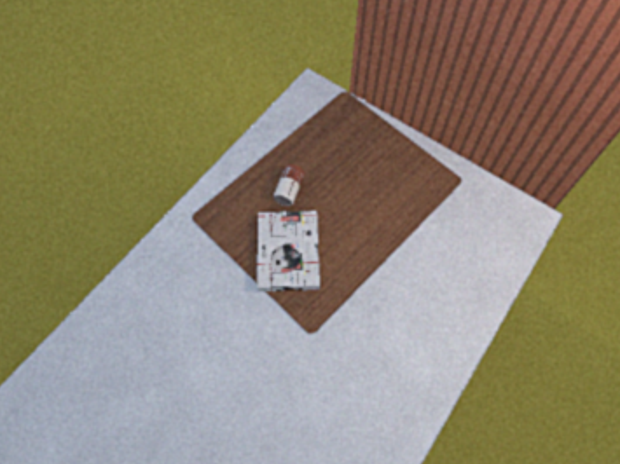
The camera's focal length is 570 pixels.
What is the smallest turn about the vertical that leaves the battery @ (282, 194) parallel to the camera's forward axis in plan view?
around 18°

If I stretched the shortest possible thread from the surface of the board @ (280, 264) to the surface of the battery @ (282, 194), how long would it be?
around 0.017 metres

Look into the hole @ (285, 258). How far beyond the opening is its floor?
around 0.015 metres

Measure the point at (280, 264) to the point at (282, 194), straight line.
around 0.111 metres

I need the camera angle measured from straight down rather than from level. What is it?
around 25°

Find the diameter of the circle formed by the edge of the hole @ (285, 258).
around 0.046 metres

